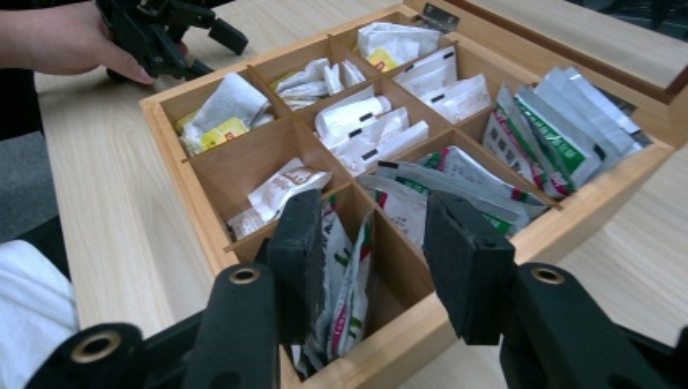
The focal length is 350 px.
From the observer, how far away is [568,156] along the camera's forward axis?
17.9 centimetres

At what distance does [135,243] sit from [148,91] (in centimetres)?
20.0

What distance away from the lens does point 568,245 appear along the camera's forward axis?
19.9 centimetres

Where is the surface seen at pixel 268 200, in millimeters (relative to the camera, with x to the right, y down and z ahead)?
(-47, 4, 221)

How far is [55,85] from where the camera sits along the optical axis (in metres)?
0.400

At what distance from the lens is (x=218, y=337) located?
0.053 m

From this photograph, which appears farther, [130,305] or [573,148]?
[130,305]

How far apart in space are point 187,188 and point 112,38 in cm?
24.8

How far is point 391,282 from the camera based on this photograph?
20.0 centimetres

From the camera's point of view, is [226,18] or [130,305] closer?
[130,305]

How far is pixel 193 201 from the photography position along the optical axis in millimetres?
181

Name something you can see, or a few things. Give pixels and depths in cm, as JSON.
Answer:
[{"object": "upright green-and-white sachets", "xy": [349, 300], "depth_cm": 15.5}, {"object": "box", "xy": [404, 341], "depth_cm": 13.2}]

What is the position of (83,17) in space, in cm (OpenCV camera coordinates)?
(-23.7, -16.2, 31.9)

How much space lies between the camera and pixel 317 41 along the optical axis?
0.276 metres

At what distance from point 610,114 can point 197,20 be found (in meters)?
0.381

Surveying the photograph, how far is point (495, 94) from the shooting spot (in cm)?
24.9

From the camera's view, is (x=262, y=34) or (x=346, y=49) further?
(x=262, y=34)

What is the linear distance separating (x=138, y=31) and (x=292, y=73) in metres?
0.154
